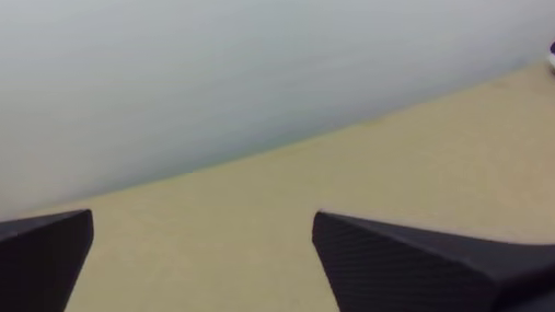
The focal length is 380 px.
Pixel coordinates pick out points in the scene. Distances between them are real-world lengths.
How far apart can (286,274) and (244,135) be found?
336mm

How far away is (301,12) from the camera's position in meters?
0.585

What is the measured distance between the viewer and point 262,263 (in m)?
0.324

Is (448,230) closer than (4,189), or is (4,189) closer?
(448,230)

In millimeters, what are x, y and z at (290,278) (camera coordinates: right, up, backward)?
(13, -100, -300)

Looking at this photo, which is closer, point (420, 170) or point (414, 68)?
point (420, 170)

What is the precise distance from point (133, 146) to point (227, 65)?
193mm

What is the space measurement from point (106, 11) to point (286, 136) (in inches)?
13.76

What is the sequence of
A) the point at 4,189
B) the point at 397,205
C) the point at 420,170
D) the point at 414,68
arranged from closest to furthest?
the point at 397,205, the point at 420,170, the point at 4,189, the point at 414,68

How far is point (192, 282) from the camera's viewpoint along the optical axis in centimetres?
30.8

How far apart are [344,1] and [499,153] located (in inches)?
14.23

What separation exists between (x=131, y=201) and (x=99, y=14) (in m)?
0.276

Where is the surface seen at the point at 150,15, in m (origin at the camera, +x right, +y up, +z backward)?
(-0.181, 0.205, -0.502)

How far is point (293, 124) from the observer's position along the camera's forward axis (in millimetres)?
634

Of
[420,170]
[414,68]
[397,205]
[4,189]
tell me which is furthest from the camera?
[414,68]

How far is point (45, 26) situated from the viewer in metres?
0.450

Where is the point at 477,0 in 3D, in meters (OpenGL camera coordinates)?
(0.475, 0.332, -0.724)

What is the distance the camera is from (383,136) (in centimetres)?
54.0

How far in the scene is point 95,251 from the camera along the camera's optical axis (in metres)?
0.369

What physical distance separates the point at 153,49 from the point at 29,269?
19.93 inches

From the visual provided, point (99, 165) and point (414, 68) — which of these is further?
point (414, 68)

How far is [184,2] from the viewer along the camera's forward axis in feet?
1.685

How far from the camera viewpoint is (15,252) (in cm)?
6.0
